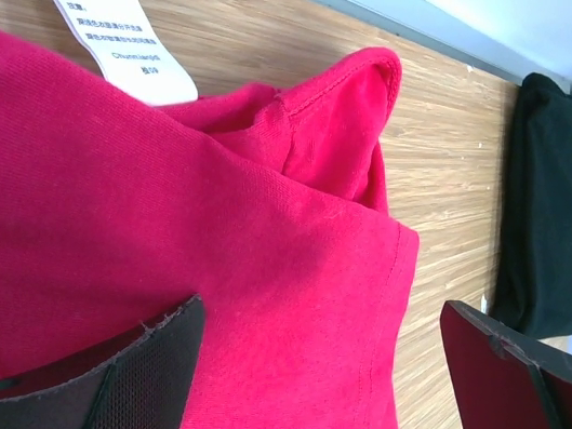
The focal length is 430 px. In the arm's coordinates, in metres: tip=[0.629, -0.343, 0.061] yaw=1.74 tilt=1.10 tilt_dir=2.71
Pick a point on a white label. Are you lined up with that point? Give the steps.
White label: at (106, 18)
Where the gripper would land, going straight down: (289, 297)
Offset right in the image ≈ -0.060 m
Offset up in the image ≈ 0.085 m
Image right, in the arm's axes = (cos(yaw), sin(yaw)) = (cos(1.74), sin(1.74)) = (-0.168, 0.986)
Image up, in the arm's axes = (-sin(yaw), cos(yaw)) = (-0.986, -0.168)
Move = offset right · image right + offset up · image up = -0.060 · (-0.168, 0.986) + 0.085 · (-0.986, -0.168) = (-0.074, -0.073) m
New position = tip + move = (0.629, -0.343) + (-0.074, -0.073) = (0.555, -0.416) m
Distance to move = √((-0.074)² + (-0.073)²) = 0.104 m
Lined up (within 0.02 m)? 0.104 ≥ 0.02, so no
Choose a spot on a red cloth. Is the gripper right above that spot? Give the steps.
Red cloth: at (242, 199)
Where the gripper would land, going straight down: (289, 297)
Offset right in the image ≈ -0.023 m
Offset up in the image ≈ 0.036 m
Image right, in the arm's axes = (cos(yaw), sin(yaw)) = (cos(1.74), sin(1.74)) = (-0.168, 0.986)
Image up, in the arm's axes = (-sin(yaw), cos(yaw)) = (-0.986, -0.168)
Move = offset right · image right + offset up · image up = -0.023 · (-0.168, 0.986) + 0.036 · (-0.986, -0.168) = (-0.032, -0.029) m
New position = tip + move = (0.629, -0.343) + (-0.032, -0.029) = (0.597, -0.372) m
Distance to move = √((-0.032)² + (-0.029)²) = 0.043 m
Lined up (within 0.02 m)? 0.043 ≥ 0.02, so no
